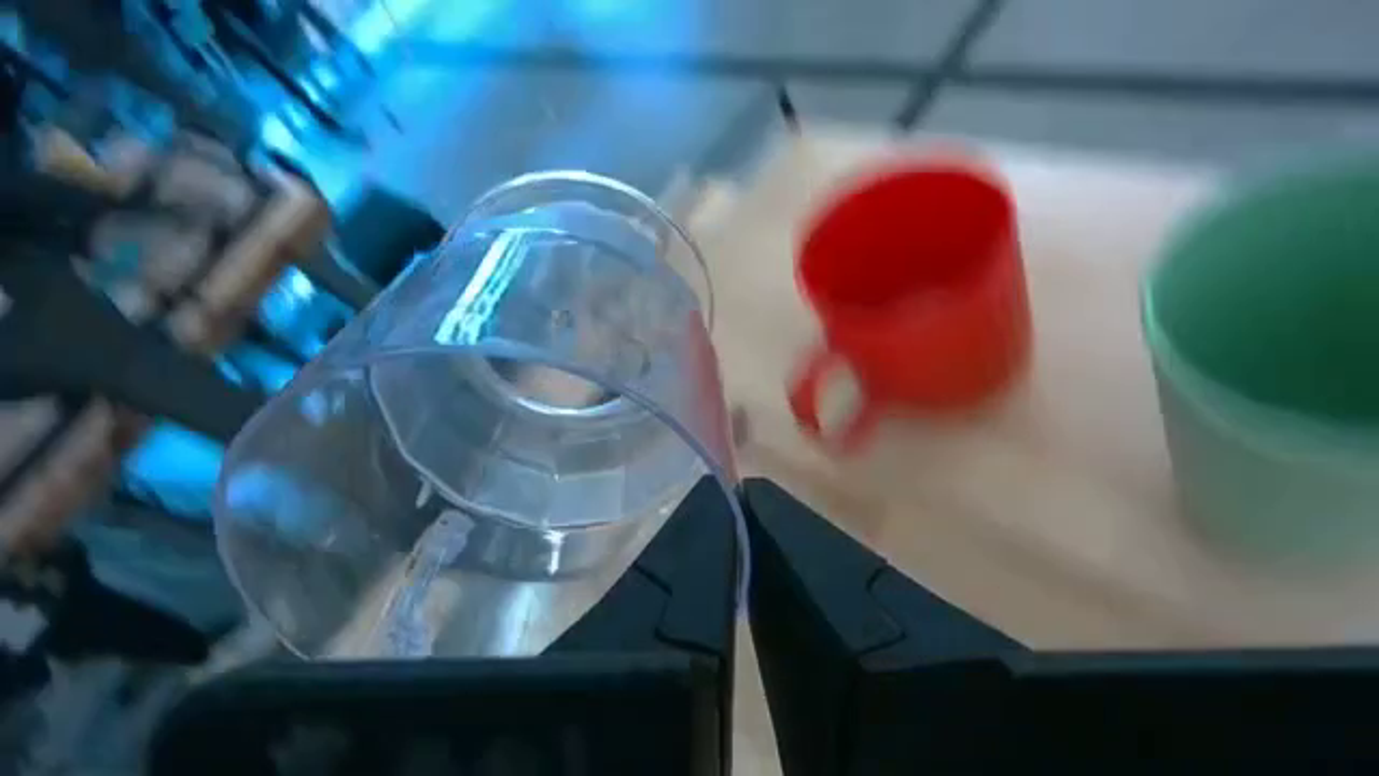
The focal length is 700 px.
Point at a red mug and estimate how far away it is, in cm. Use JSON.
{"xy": [908, 270], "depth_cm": 33.7}
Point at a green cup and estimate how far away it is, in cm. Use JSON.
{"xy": [1261, 283], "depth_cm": 20.8}
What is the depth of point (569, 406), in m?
0.162
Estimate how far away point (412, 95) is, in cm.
368.9
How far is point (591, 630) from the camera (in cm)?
6.2
